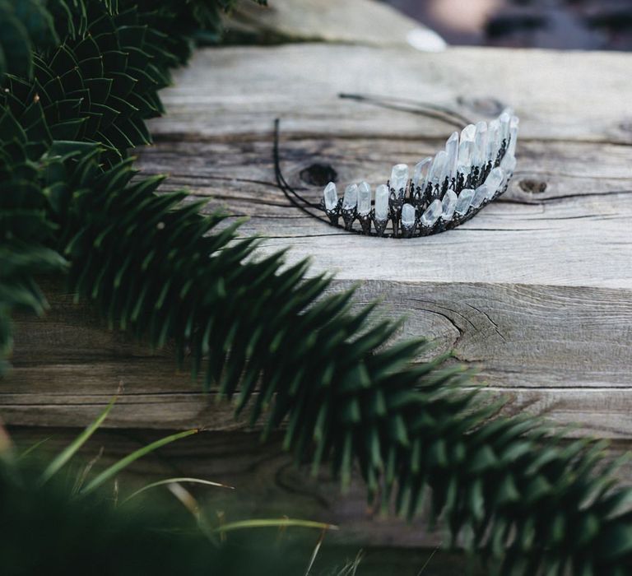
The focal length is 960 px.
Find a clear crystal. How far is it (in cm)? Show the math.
Pixel: (452, 155)
Edge pixels: (450, 179), (453, 132)
Apparent size = √((453 - 450)² + (179 - 132)²) = 47 px
True size ≈ 3.1 cm
Distance = focal length · true size / apparent size = 960 · 3.1 / 47 = 63.3 cm
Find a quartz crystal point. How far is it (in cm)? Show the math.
Pixel: (466, 149)
Edge pixels: (462, 173), (470, 124)
Apparent size = √((470 - 462)² + (173 - 124)²) = 50 px
True size ≈ 3.2 cm
Distance = focal length · true size / apparent size = 960 · 3.2 / 50 = 61.4 cm
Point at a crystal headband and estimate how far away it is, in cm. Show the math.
Pixel: (434, 185)
Edge pixels: (333, 225), (514, 149)
Apparent size = √((514 - 333)² + (225 - 149)²) = 196 px
True size ≈ 12.8 cm
Distance = focal length · true size / apparent size = 960 · 12.8 / 196 = 62.7 cm
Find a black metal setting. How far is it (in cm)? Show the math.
Pixel: (398, 201)
Edge pixels: (296, 206), (505, 191)
Apparent size = √((505 - 296)² + (206 - 191)²) = 210 px
True size ≈ 13.7 cm
Distance = focal length · true size / apparent size = 960 · 13.7 / 210 = 62.6 cm
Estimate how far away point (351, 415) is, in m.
0.499
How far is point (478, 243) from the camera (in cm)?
62.0
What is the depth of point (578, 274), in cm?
59.6
